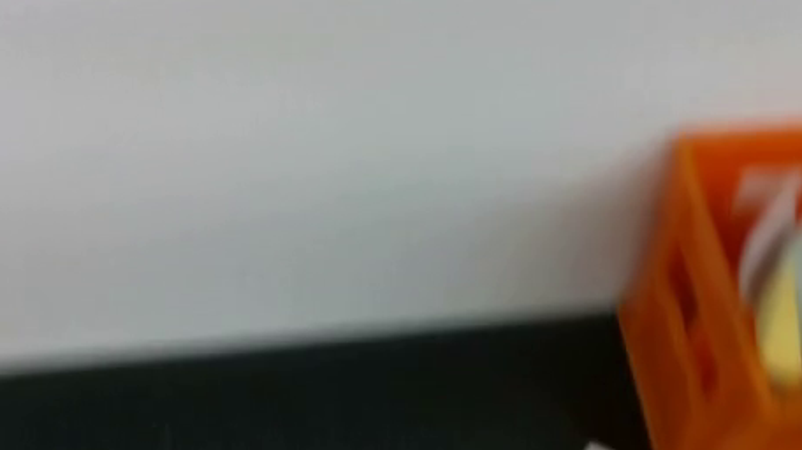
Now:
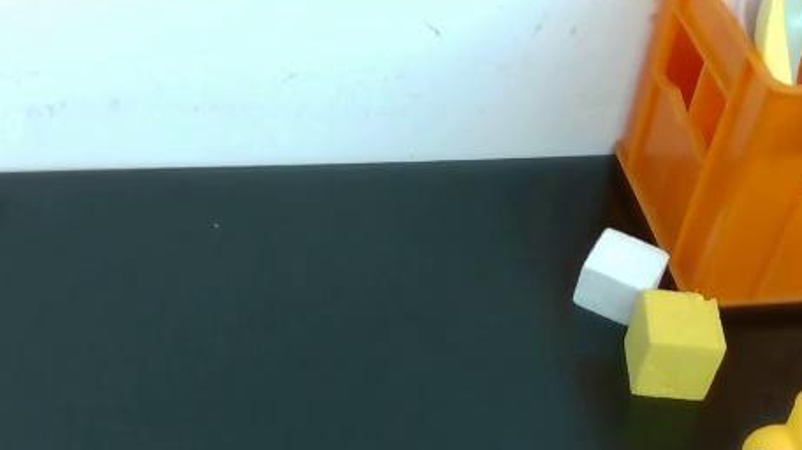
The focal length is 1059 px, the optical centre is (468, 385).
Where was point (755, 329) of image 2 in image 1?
out of view
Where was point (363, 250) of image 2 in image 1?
out of view
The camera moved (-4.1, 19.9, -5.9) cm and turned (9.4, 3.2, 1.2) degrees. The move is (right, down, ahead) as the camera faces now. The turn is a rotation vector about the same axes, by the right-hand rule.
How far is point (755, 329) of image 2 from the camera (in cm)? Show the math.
Match in image 1: out of view, so can't triangulate
Depth by eye ~ 57.6 cm
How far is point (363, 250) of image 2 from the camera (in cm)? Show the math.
Match in image 1: out of view, so can't triangulate
Depth by eye ~ 57.5 cm
